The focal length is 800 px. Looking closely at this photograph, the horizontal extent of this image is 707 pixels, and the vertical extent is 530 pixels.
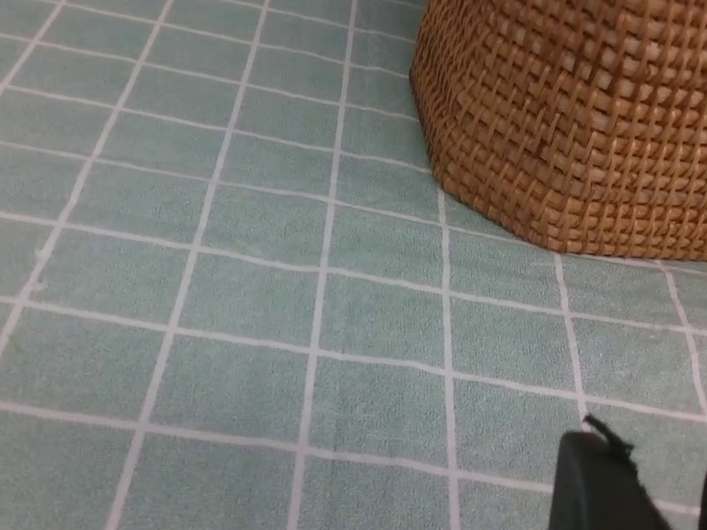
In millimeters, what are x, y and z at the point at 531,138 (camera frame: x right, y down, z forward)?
(69, -49, 314)

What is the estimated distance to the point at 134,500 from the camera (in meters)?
0.22

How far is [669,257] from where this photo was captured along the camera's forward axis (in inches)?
13.57

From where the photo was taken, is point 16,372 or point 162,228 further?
point 162,228

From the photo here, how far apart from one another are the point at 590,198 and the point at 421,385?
0.11 metres

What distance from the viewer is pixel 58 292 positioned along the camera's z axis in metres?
0.27

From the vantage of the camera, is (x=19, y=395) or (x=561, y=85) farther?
(x=561, y=85)

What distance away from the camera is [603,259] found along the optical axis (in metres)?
0.34

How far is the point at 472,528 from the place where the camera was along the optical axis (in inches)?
9.20

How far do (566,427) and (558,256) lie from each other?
0.09m

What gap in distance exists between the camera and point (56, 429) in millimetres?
231

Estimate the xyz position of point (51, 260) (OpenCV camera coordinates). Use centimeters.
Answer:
(-10.4, -0.1, 27.7)

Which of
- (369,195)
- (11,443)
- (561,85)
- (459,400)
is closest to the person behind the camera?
(11,443)

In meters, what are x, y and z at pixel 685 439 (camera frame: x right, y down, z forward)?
(0.114, 0.060, 0.276)

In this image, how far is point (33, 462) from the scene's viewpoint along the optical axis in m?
0.22

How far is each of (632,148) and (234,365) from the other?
0.552 feet

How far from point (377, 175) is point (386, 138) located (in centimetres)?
3.0

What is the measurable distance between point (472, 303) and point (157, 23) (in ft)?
0.72

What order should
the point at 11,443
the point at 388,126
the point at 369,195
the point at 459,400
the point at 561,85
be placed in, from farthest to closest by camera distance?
the point at 388,126, the point at 369,195, the point at 561,85, the point at 459,400, the point at 11,443

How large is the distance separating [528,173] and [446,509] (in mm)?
145

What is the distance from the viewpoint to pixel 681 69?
0.28 m

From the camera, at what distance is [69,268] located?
10.87 inches
